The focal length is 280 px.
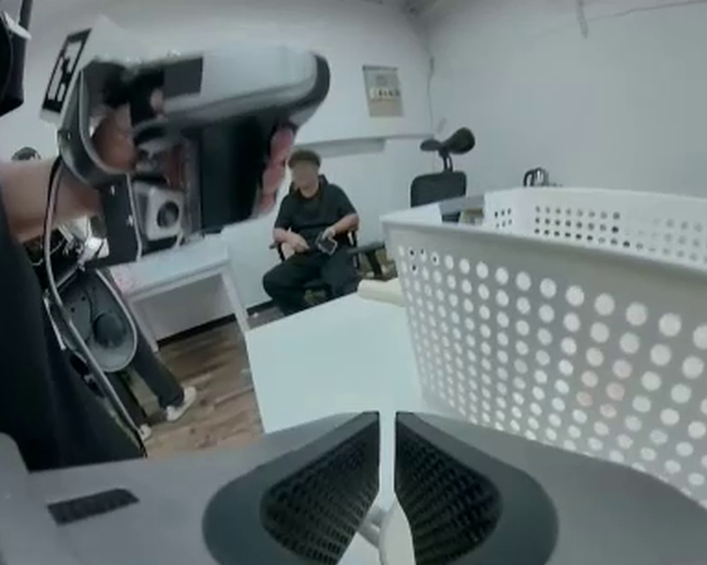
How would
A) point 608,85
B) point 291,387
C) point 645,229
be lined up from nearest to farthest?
point 645,229
point 291,387
point 608,85

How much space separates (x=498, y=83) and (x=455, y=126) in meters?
0.70

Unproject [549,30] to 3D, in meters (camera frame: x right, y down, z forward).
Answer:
(1.551, -2.095, 1.430)

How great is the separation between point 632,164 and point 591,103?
579mm

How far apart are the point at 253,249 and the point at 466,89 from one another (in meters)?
2.72

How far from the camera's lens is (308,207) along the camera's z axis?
1.92 meters

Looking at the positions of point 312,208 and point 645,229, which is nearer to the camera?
point 645,229

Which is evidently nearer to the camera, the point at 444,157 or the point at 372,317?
the point at 372,317

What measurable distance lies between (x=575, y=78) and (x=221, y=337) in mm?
3612

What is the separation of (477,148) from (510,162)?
44.2 cm

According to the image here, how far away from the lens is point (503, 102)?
6.893 feet

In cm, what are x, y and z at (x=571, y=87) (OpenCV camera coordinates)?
(171.4, -158.2, 152.2)

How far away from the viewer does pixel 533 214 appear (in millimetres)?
323

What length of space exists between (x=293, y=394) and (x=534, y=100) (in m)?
2.82

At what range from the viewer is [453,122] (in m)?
2.71

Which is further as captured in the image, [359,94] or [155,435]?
[359,94]

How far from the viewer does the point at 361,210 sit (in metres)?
2.89

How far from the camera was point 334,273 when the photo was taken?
1710 millimetres

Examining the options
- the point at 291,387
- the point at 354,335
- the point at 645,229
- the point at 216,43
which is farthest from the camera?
the point at 216,43

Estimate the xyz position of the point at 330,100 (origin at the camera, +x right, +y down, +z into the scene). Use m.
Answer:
(-0.258, -1.739, 2.371)

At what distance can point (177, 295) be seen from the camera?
225.4cm

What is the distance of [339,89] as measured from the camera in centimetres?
236.9

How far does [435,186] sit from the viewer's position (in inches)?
54.26
